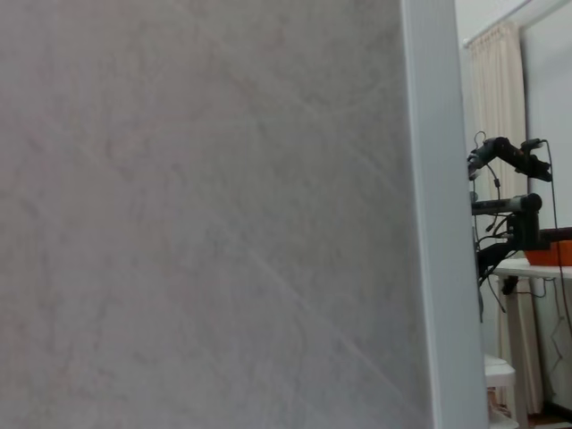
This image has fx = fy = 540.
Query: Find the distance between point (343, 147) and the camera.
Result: 56.7 centimetres.
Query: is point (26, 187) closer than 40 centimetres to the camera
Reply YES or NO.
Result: NO.
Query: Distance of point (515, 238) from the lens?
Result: 169.6 centimetres.
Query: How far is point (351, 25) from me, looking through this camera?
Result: 57.8 centimetres.
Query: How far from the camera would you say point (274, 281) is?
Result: 54.6 centimetres.
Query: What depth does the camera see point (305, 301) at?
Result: 55.1 centimetres.
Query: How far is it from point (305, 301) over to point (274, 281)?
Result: 3.7 centimetres.
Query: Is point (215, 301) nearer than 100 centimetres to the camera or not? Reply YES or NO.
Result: YES.
